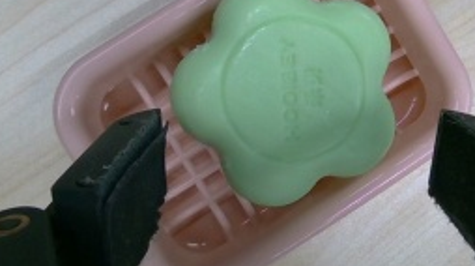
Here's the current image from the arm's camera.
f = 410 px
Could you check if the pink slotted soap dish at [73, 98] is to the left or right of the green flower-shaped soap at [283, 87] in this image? Left.
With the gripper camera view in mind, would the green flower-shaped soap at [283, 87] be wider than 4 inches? No.
